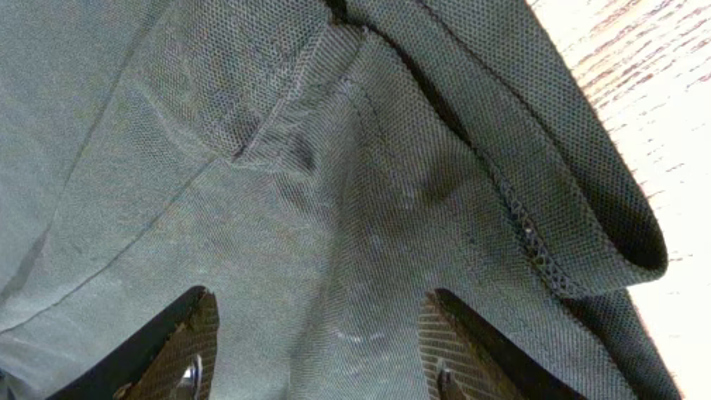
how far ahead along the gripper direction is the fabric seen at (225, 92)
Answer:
roughly 4.9 cm
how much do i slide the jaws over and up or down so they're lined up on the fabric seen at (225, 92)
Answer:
2.5 cm to the left, 3.2 cm up
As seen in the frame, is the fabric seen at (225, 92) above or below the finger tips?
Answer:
above
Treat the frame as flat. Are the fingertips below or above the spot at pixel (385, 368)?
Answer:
above
